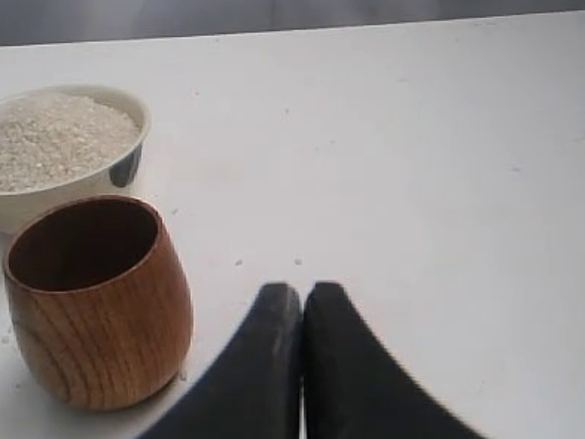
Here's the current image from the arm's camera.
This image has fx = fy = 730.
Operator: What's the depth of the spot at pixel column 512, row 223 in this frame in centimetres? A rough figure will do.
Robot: 42 cm
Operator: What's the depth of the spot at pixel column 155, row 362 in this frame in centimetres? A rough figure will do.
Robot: 32 cm
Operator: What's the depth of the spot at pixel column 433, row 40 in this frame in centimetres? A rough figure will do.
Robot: 62 cm
